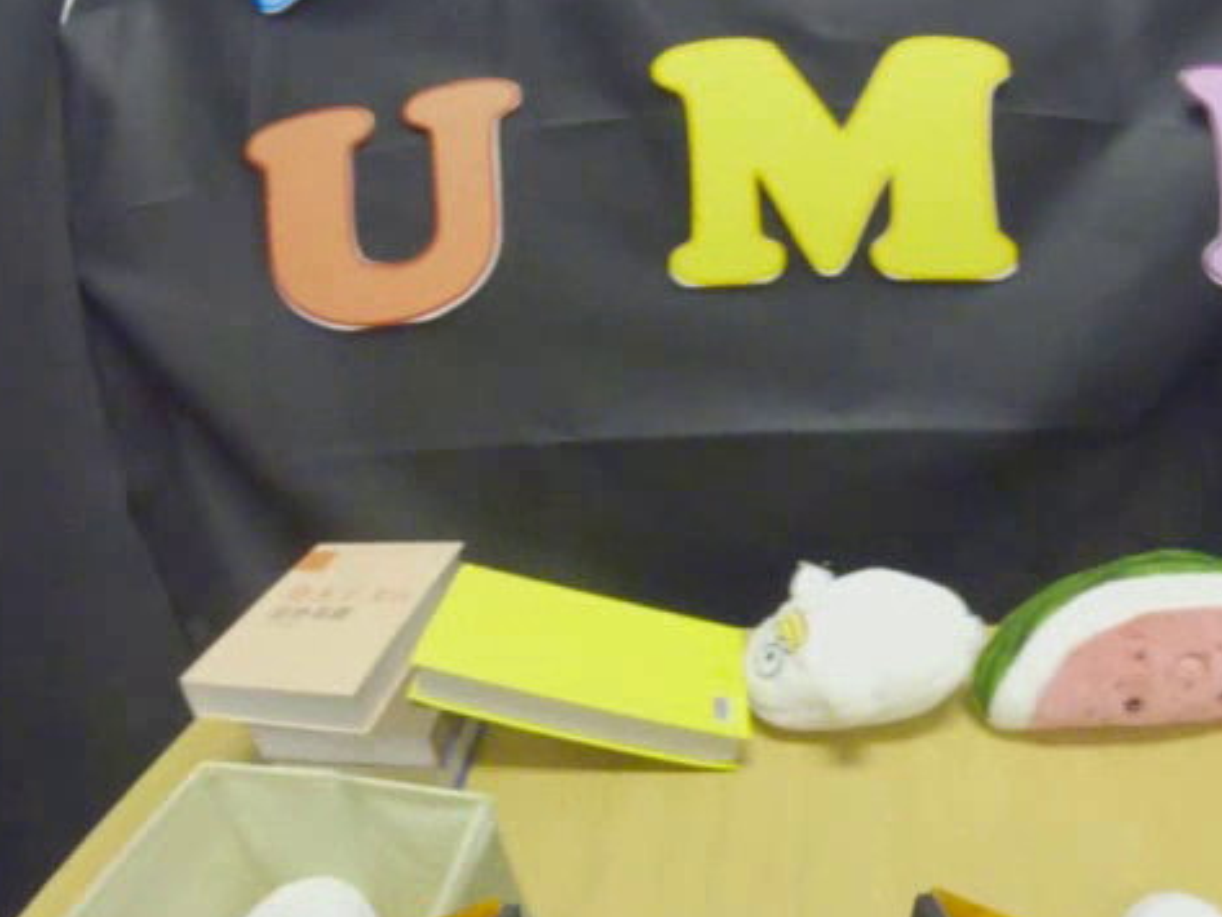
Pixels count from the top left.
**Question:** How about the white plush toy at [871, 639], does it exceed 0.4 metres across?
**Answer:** Nope

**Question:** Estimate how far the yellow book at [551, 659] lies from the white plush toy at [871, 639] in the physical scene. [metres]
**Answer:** 0.246 metres

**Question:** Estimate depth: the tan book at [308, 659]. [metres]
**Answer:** 0.574 metres

